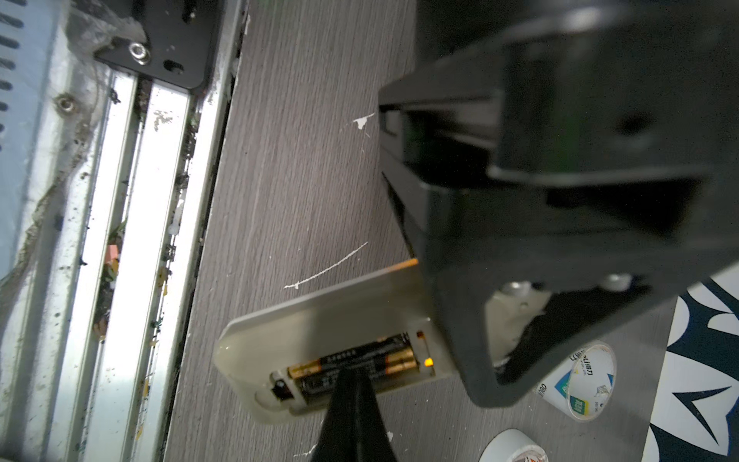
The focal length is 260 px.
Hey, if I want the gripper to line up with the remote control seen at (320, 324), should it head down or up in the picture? Up.
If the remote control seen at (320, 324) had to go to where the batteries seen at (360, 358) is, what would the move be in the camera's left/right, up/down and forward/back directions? Right by 1.4cm / down by 1.3cm / forward by 0.4cm.
